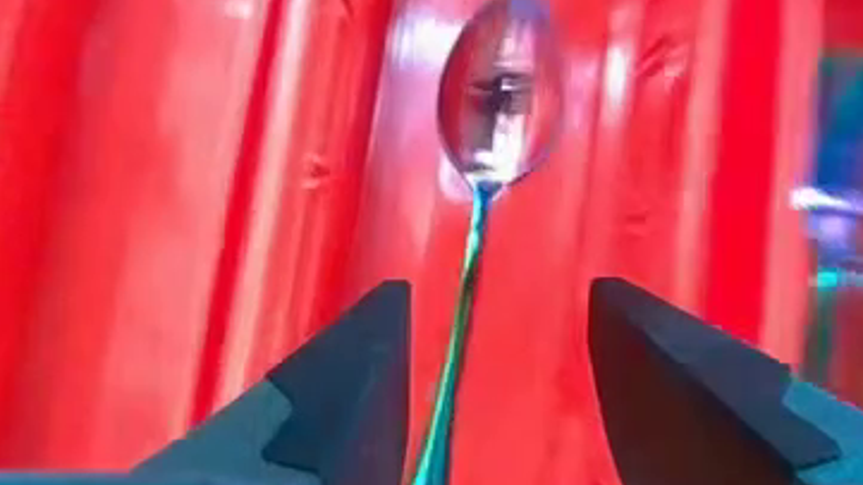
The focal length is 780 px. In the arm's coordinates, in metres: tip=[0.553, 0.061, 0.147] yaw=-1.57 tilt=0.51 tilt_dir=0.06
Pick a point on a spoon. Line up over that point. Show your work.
Spoon: at (493, 99)
Spot straight below the gripper: (485, 308)
Offset right in the image ≈ 0.003 m
Offset up in the image ≈ 0.069 m
Image right, in the arm's axes = (cos(yaw), sin(yaw)) = (cos(-1.57), sin(-1.57)) = (0.001, -1.000)
Image up, in the arm's axes = (-sin(yaw), cos(yaw)) = (1.000, 0.001)
Move = offset right × image right + offset up × image up = 0.003 × (0.001, -1.000) + 0.069 × (1.000, 0.001) = (0.069, -0.003) m
Goal = tip + move = (0.553, 0.061) + (0.069, -0.003) = (0.622, 0.058) m
Distance to move = √(0.069² + (-0.003)²) = 0.069 m
Lined up already (within 0.02 m)? 0.069 ≥ 0.02, so no
